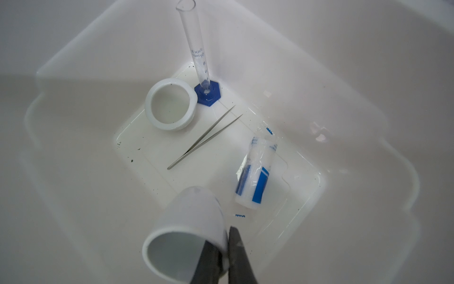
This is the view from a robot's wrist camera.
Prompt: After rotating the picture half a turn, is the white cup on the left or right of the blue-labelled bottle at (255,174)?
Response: right

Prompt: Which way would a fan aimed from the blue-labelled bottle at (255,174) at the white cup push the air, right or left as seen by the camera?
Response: left

